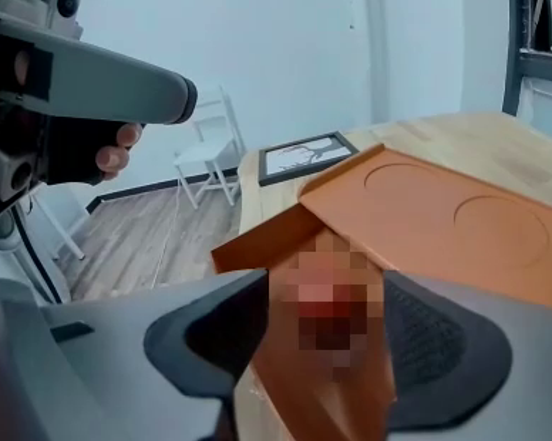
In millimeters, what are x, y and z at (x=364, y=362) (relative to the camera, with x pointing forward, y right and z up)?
(156, 65, -117)

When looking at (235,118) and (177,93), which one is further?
(235,118)

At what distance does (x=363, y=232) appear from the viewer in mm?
167

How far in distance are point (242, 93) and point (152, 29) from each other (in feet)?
3.025

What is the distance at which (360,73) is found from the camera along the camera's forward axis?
1.011m

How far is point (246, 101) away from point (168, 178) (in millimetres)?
1126

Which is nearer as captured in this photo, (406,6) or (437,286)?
(437,286)

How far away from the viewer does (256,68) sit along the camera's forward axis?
138.1 centimetres

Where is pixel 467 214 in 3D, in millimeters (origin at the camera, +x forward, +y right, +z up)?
(138, 157, -3)

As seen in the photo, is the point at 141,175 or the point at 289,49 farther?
the point at 141,175

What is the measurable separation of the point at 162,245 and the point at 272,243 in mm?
1547

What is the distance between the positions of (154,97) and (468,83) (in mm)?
943

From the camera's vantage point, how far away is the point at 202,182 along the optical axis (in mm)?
2064

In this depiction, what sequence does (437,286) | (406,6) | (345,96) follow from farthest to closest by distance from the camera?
(345,96), (406,6), (437,286)

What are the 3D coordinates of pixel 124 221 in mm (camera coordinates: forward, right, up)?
(1919, -1421, -65)

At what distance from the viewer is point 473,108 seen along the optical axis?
53.4 centimetres

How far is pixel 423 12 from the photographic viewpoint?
0.496 metres

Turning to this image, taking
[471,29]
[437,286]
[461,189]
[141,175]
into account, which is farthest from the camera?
[141,175]

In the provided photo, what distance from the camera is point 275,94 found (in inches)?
59.25

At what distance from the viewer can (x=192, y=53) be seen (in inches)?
52.18

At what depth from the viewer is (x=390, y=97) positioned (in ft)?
3.771

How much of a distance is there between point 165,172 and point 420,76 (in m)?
2.244

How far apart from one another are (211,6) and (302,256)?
72.42 inches
